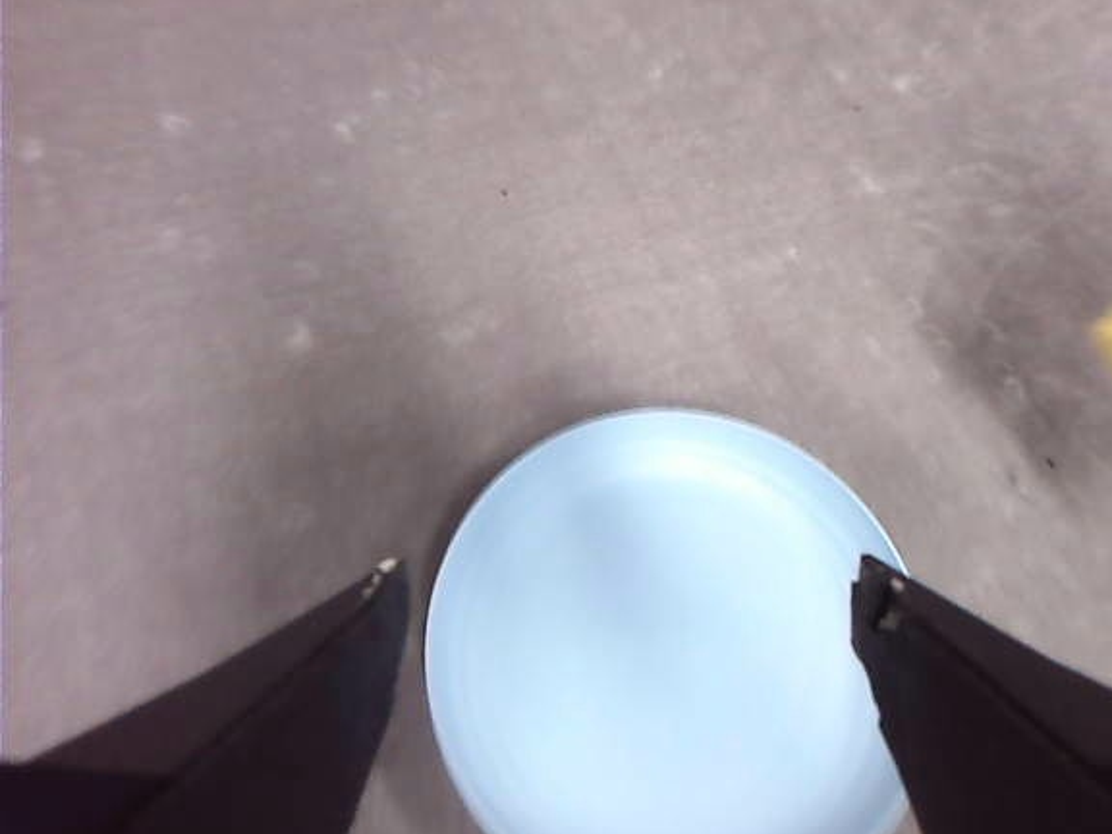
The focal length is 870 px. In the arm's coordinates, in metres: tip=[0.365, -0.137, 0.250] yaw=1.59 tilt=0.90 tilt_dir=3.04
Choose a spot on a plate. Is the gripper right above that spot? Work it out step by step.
Plate: at (649, 694)
Going straight down, the gripper lands at: (548, 795)
Offset right in the image ≈ 0.039 m
Offset up in the image ≈ 0.038 m
Image right, in the arm's axes = (cos(yaw), sin(yaw)) = (cos(1.59), sin(1.59)) = (-0.019, 1.000)
Image up, in the arm's axes = (-sin(yaw), cos(yaw)) = (-1.000, -0.019)
Move = offset right × image right + offset up × image up = 0.039 × (-0.019, 1.000) + 0.038 × (-1.000, -0.019) = (-0.039, 0.038) m
Goal = tip + move = (0.365, -0.137) + (-0.039, 0.038) = (0.326, -0.099) m
Length of the move = √((-0.039)² + 0.038²) = 0.054 m
Lined up (within 0.02 m)? 0.054 ≥ 0.02, so no
